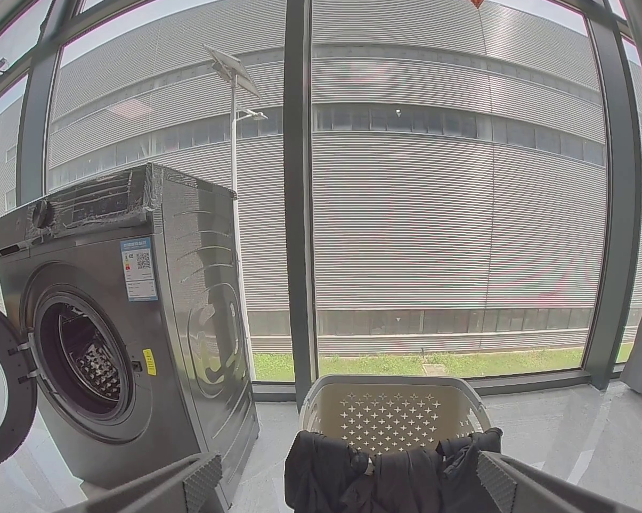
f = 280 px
**Question:** Seen from the camera, which is farther off, the spot at pixel [120, 340] or the spot at pixel [375, 309]?
**Answer:** spot at pixel [375, 309]

**Question:** dist the spot at pixel [302, 431] to the spot at pixel [514, 212], in centimetres?
**Answer:** 114.6

**Question:** Estimate, in the real 3D scene, the distance from the spot at pixel [328, 486] to the spot at pixel [120, 340]. Give it in centimetres.
**Answer:** 49.0

**Question:** How far is the spot at pixel [302, 431] from where the picture was taken, in centimetres?
**Answer:** 42.3

**Question:** Give me the difference in range between the spot at pixel [176, 374] and the spot at pixel [328, 486], the first being farther. Give it in centimetres.
**Answer:** 9.6

**Question:** What is the Euclidean distance between the spot at pixel [375, 309] and the spot at pixel [176, 374], in centimetres?
**Answer:** 80.2

**Question:** depth of the spot at pixel [243, 288]
Give it in centimetres.
**Answer:** 111.3

**Question:** Tell me the distance from the viewpoint to the spot at pixel [514, 212]. Give it in centimetres.
**Answer:** 101.0

